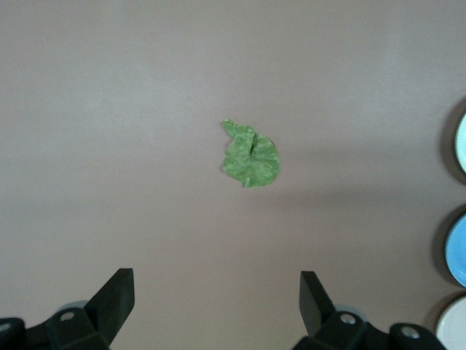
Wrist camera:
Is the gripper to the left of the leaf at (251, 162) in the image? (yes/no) yes
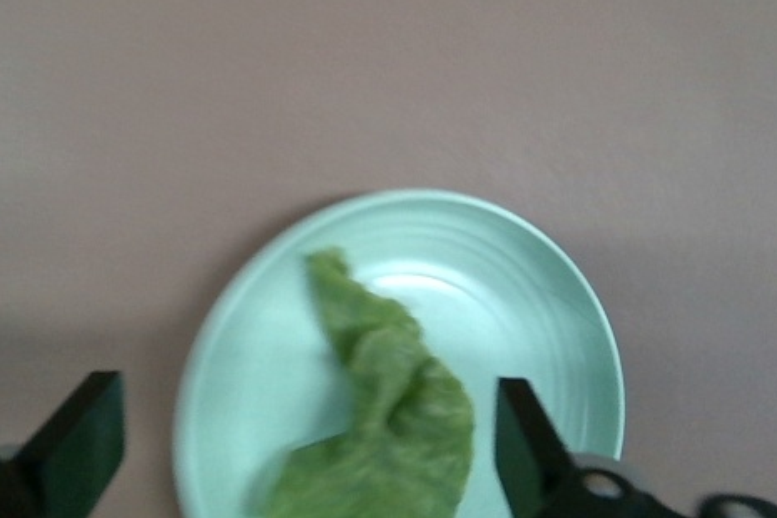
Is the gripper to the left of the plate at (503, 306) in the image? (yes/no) yes
